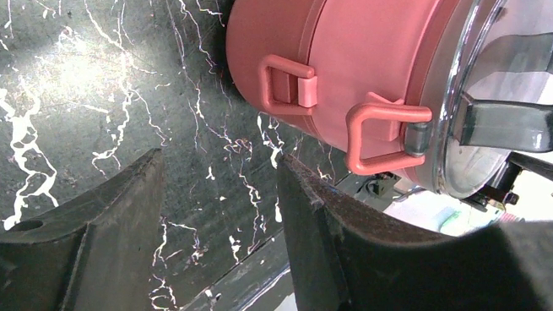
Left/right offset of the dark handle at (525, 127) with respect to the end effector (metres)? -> About 0.136 metres to the right, I think.
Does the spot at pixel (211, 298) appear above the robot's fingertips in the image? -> No.
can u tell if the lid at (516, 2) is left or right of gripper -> For the lid at (516, 2), it's right.
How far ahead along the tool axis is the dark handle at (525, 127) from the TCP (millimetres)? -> About 15 millimetres.
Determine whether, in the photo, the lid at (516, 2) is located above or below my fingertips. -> In the photo, the lid at (516, 2) is above the fingertips.
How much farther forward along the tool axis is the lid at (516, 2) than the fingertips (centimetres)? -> 6.1 centimetres forward.
